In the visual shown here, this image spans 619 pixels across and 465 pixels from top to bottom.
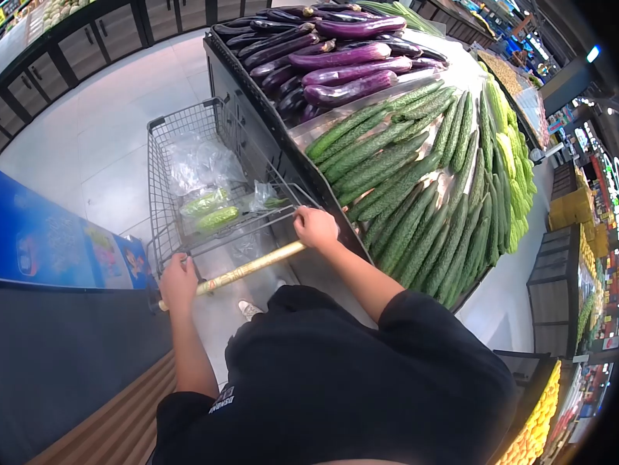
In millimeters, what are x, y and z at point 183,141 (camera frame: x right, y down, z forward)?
(-561, -416, 914)

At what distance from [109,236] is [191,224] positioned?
0.416 m

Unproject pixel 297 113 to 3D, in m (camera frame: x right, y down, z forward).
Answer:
(-0.029, -0.366, 0.664)

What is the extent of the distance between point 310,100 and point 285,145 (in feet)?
0.568

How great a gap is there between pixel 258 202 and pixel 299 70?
0.491 m

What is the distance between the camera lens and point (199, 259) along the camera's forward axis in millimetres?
1283

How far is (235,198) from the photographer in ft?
3.357

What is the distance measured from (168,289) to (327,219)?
387mm

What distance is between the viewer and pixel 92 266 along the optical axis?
557mm

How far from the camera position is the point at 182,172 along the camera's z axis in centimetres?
93.8

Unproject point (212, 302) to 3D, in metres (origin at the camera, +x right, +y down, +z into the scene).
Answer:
(-0.535, 0.397, 1.209)

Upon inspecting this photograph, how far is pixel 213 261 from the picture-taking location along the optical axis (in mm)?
1315

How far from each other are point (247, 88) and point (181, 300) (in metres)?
0.732

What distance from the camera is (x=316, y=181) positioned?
0.696m

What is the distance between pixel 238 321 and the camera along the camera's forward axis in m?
1.205

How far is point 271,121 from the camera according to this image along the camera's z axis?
0.711m

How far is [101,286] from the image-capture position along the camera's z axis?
57.7cm
